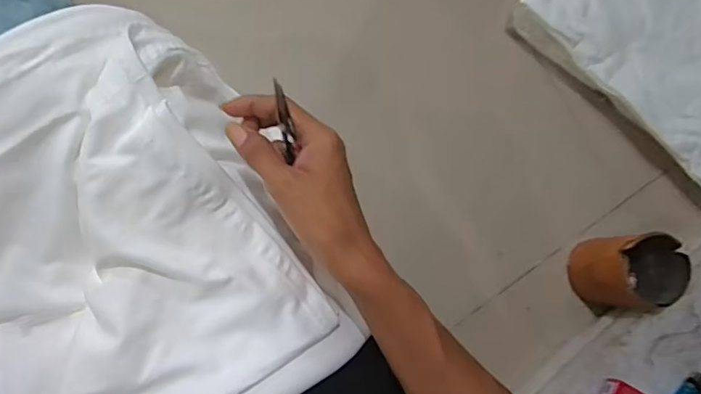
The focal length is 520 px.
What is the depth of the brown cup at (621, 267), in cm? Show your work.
Edges: (568, 280), (691, 267)
Actual size ≈ 14.1 cm
Apparent size = √((691 − 568)² + (280 − 267)²) = 124 px
Distance from the camera = focal length × actual size ÷ apparent size = 520 × 14.1 ÷ 124 = 59.1 cm
